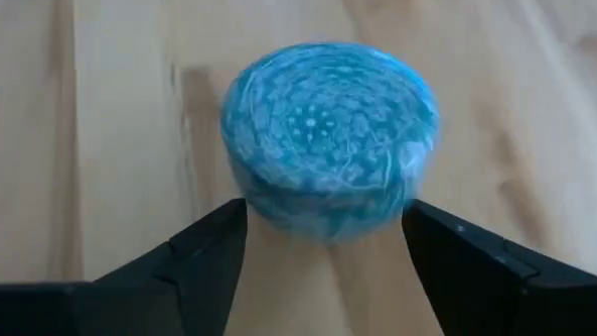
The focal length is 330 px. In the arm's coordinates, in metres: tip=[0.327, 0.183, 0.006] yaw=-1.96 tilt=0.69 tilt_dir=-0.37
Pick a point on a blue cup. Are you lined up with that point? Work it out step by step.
Blue cup: at (329, 139)
Where the gripper would land if it went straight down: (331, 212)
Offset right in the image: about -0.003 m
Offset up in the image: about 0.014 m
Image right, in the arm's axes = (cos(yaw), sin(yaw)) = (cos(-1.96), sin(-1.96)) = (-0.379, -0.925)
Image up, in the arm's axes = (-sin(yaw), cos(yaw)) = (0.925, -0.379)
Move = offset right * image right + offset up * image up = -0.003 * (-0.379, -0.925) + 0.014 * (0.925, -0.379) = (0.014, -0.003) m
Goal = tip + move = (0.327, 0.183) + (0.014, -0.003) = (0.341, 0.180) m
Length of the move = sqrt(0.014^2 + (-0.003)^2) = 0.014 m
Lined up (within 0.02 m)? 0.014 < 0.02, so yes
